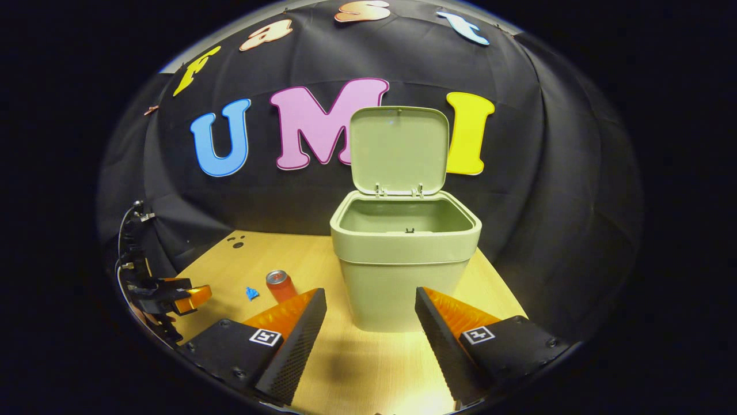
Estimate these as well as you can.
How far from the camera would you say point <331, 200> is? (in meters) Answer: Its depth is about 0.377 m.
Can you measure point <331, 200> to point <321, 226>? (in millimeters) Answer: ~92 mm
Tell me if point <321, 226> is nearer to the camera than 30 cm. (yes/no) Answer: No
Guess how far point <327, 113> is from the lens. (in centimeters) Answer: I'd say 28.0 cm.
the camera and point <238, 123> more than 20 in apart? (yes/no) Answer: No
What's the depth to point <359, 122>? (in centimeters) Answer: Looks like 18.6 cm.
